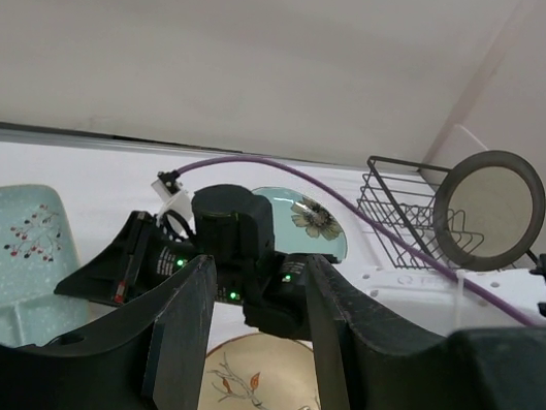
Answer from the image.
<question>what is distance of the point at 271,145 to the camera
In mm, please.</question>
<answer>Approximately 870mm</answer>
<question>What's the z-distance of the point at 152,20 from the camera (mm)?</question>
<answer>Approximately 628mm</answer>
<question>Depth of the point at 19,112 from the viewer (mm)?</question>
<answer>Approximately 649mm</answer>
